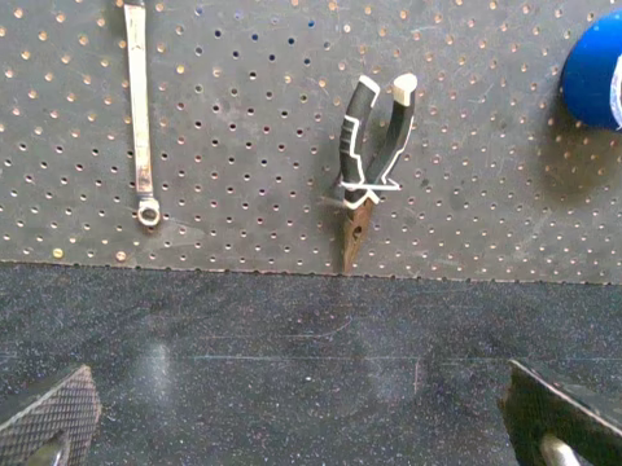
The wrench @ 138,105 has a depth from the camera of 30 centimeters.
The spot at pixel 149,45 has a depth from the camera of 29 centimeters.
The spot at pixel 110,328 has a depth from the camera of 31 centimeters.
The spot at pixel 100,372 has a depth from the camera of 27 centimeters.
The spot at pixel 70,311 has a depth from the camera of 31 centimeters.
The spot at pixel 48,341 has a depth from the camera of 29 centimeters.
